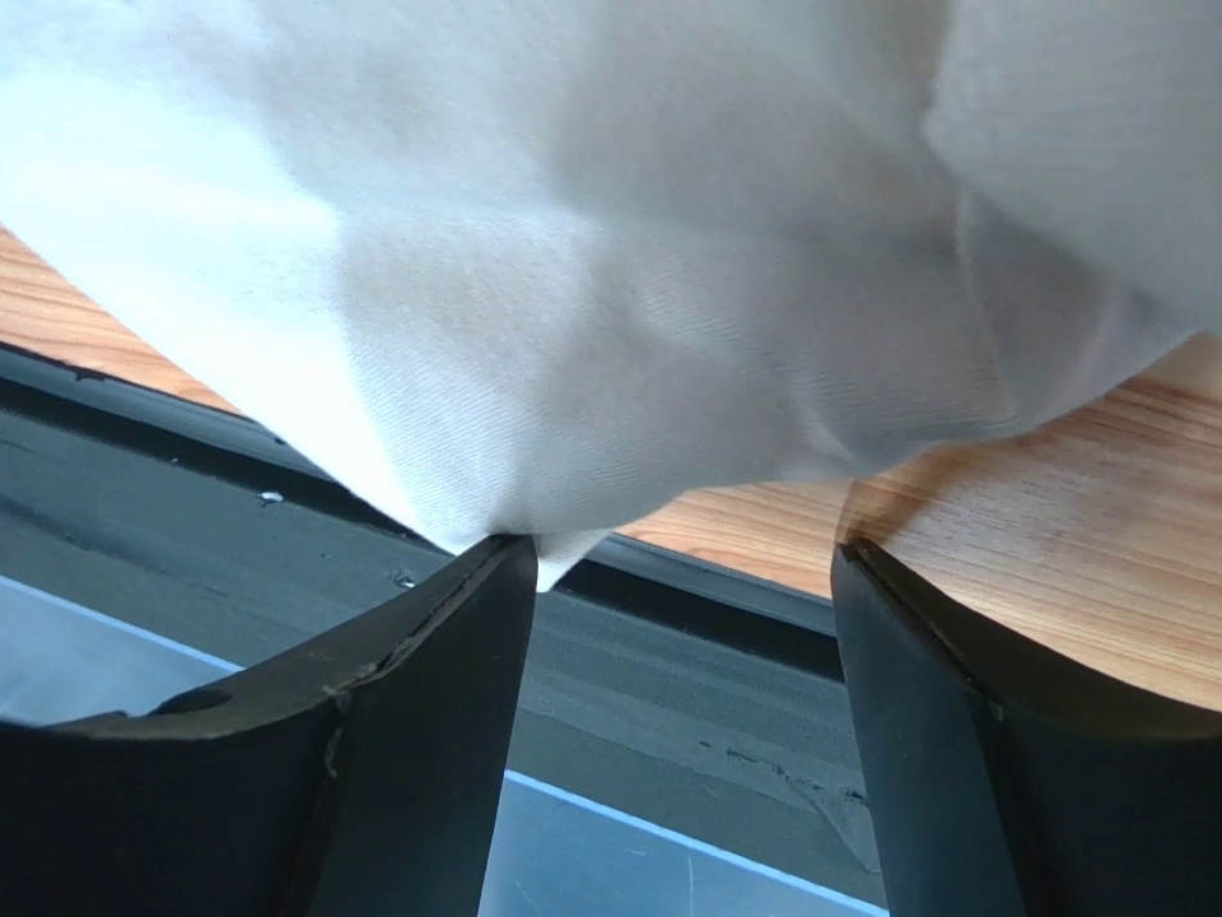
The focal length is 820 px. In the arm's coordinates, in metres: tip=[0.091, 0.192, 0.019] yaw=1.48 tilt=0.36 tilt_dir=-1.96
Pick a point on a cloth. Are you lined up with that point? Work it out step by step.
Cloth: pixel (596, 256)
Where the gripper would land: (700, 507)
Error right in the picture ≈ -0.011 m
Error up in the picture ≈ 0.059 m
Picture right, in the arm's axes = (cos(yaw), sin(yaw)) = (cos(1.48), sin(1.48)) = (0.091, 0.996)
Picture up, in the arm's axes = (-sin(yaw), cos(yaw)) = (-0.996, 0.091)
Move = error right × picture right + error up × picture up = -0.011 × (0.091, 0.996) + 0.059 × (-0.996, 0.091) = (-0.060, -0.006) m
Goal = tip + move = (0.091, 0.192) + (-0.060, -0.006) = (0.031, 0.186) m
Distance to move = √((-0.060)² + (-0.006)²) = 0.060 m
Lined up (within 0.02 m)? 0.060 ≥ 0.02, so no
